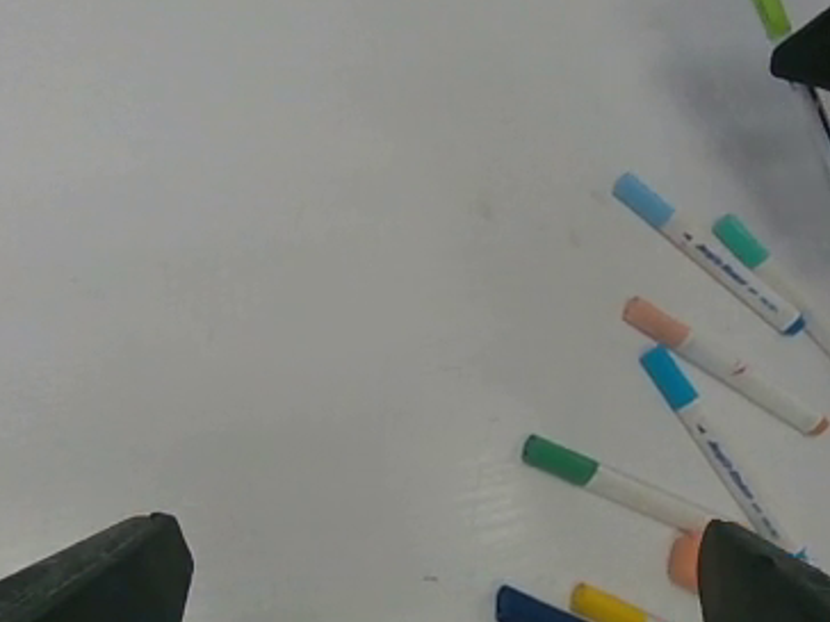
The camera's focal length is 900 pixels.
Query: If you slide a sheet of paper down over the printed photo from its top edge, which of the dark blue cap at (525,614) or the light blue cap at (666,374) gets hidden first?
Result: The light blue cap
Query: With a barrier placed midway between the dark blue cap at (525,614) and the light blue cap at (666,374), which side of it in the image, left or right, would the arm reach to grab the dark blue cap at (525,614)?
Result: Left
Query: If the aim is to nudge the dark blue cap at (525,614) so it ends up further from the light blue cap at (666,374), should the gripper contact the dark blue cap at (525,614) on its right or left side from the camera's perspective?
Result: Right
